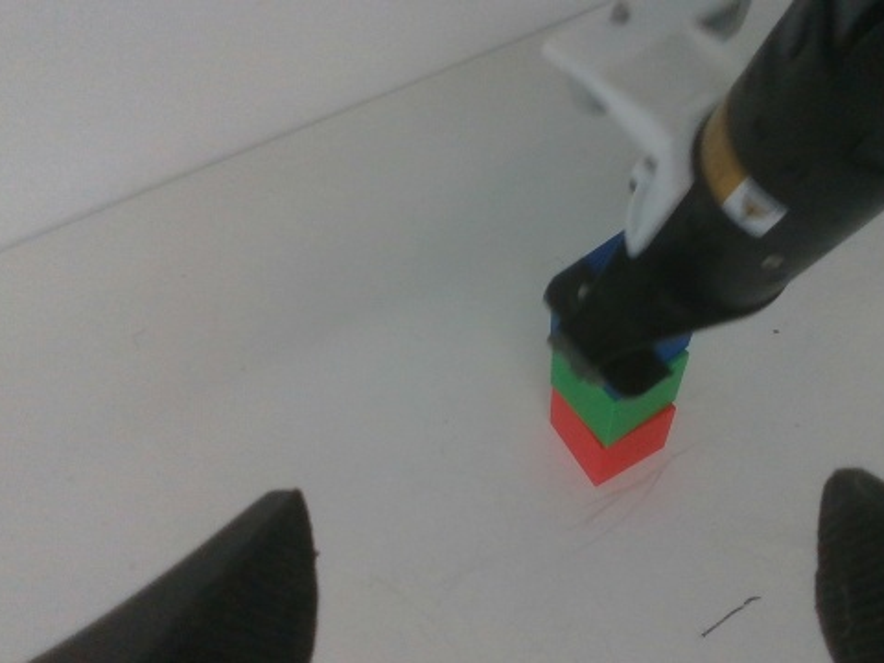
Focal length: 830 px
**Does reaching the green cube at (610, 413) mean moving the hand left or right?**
Should be right.

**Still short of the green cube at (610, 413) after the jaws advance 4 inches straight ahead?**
yes

